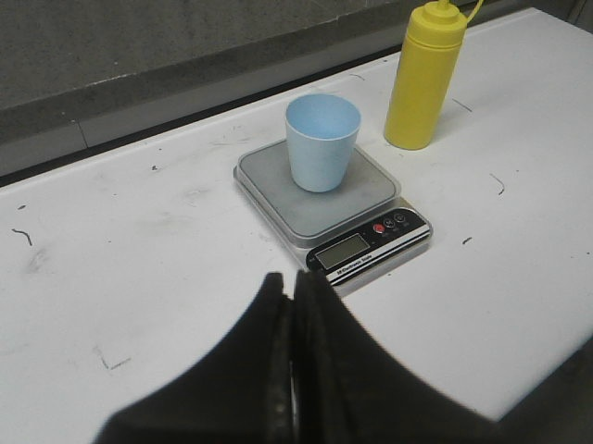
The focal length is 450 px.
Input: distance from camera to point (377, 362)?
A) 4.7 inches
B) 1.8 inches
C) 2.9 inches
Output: C
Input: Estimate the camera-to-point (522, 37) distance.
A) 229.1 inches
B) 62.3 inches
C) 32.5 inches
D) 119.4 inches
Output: C
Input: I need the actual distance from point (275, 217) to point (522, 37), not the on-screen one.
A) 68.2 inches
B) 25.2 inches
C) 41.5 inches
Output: B
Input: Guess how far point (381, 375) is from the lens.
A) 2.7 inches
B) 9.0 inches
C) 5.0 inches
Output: A
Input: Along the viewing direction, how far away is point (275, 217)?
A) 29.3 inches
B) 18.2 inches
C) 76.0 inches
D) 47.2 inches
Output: B
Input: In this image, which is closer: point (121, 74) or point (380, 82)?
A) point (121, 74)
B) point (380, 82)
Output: A
